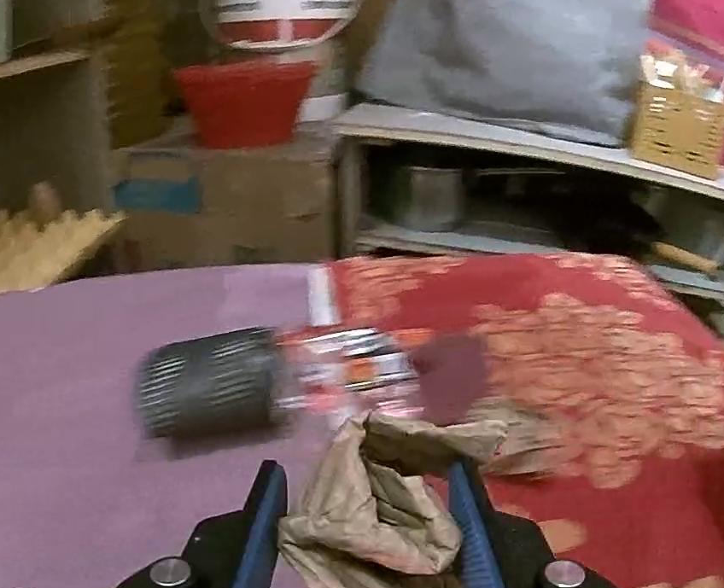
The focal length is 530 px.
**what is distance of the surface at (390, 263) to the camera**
around 46.5 centimetres

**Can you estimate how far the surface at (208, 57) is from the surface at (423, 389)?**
around 91.1 centimetres

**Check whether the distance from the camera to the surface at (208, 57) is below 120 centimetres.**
yes

